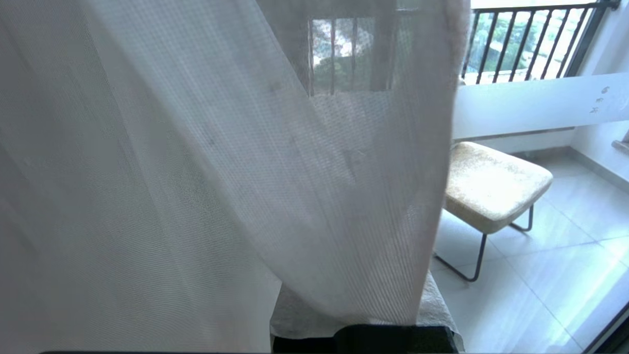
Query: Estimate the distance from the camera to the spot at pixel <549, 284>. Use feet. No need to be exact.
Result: 5
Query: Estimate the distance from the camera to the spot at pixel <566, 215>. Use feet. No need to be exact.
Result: 7
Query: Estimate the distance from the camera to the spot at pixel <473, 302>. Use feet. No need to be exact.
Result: 5
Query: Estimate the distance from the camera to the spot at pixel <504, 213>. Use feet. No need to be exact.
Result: 5
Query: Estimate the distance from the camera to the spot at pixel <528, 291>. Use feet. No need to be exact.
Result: 5
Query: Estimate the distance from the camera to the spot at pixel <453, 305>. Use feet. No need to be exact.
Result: 5
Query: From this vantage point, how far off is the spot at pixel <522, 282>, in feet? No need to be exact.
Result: 5
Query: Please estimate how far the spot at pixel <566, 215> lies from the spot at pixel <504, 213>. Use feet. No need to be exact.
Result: 3
